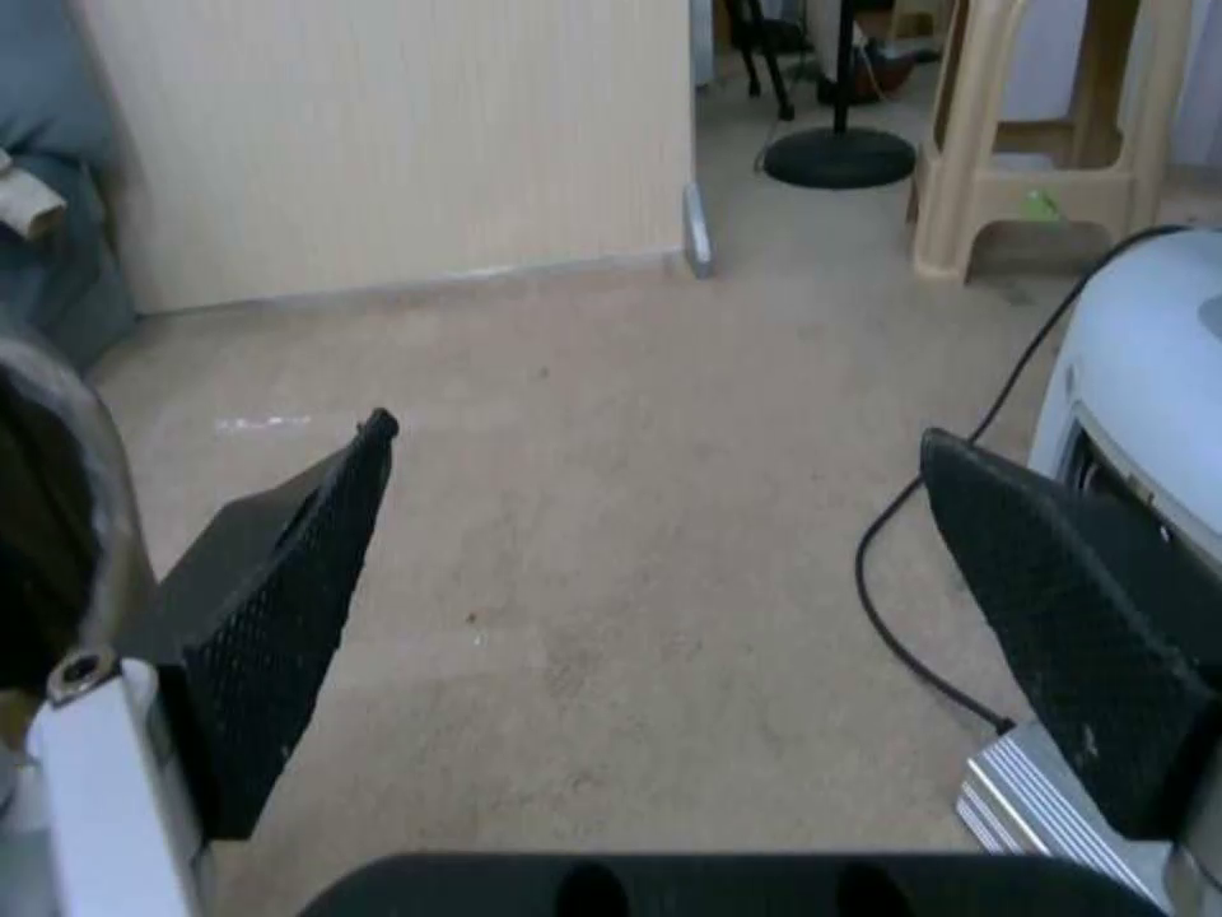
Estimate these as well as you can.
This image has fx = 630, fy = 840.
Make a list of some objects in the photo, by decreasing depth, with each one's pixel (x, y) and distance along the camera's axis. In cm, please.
- black round stand base: [817, 158]; 157.5 cm
- beige plastic stool: [974, 171]; 105.3 cm
- white rounded machine: [1132, 412]; 46.5 cm

